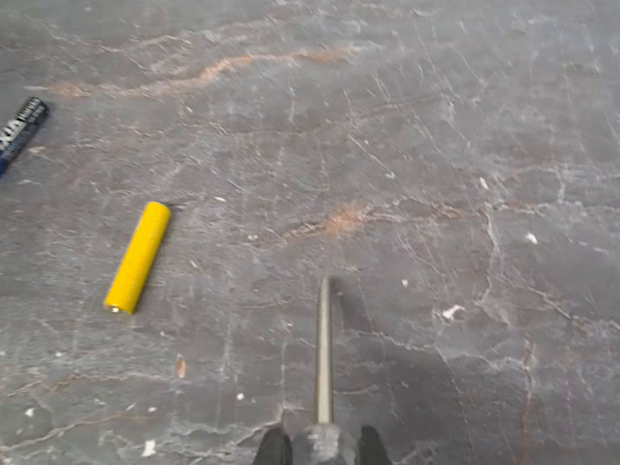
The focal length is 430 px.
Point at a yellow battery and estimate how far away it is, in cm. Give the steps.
Location: (151, 228)
Edge pixels: (117, 311), (159, 203)
Apparent size = √((159 − 117)² + (311 − 203)²) = 116 px
Real size ≈ 4.4 cm
Distance from the camera = focal length × real size / apparent size = 430 × 4.4 / 116 = 16.3 cm
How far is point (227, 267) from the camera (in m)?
0.173
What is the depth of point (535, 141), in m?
0.201
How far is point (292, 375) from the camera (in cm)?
15.1
